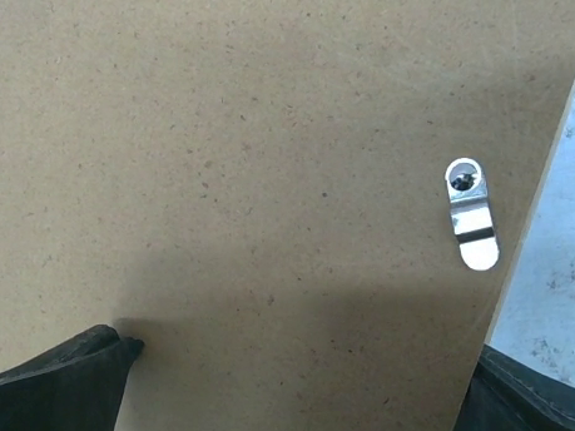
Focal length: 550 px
### Straight-line distance, gripper fingertips to the small metal turn clip? I need it in inches. No need to be exact.
About 3 inches straight-line.

